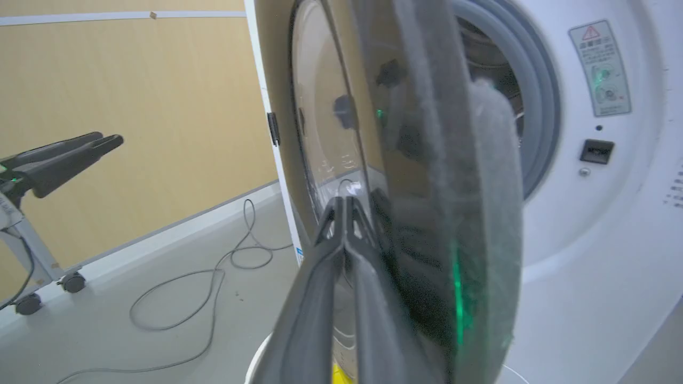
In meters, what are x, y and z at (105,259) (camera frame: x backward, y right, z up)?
(-0.875, -0.810, -0.239)

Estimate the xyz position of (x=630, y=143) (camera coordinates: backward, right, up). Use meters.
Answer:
(-0.210, 0.249, 0.041)

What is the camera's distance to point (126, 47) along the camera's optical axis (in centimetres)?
75.3

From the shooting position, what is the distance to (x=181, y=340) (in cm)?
62.7

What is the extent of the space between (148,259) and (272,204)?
494 millimetres

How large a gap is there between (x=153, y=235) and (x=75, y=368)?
47.9 cm

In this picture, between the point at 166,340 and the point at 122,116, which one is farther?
the point at 122,116

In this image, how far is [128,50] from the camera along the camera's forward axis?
758 mm

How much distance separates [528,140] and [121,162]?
1072mm

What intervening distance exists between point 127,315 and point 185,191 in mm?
461

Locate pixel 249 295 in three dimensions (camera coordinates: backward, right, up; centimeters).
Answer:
(-73.2, -25.2, -29.5)

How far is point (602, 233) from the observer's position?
0.817 ft

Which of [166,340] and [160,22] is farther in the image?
[160,22]

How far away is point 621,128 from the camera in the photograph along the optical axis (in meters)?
0.214

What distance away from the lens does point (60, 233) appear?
2.518 feet

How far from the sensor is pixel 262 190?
50.83 inches

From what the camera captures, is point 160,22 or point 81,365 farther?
point 160,22

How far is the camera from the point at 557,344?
330 millimetres

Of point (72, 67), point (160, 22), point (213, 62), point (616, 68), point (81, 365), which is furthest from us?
point (213, 62)

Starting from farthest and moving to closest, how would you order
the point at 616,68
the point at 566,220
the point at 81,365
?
the point at 81,365, the point at 566,220, the point at 616,68

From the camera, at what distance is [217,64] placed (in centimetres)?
95.1

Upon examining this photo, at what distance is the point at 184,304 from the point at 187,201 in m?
0.436

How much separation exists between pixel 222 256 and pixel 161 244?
0.303 meters
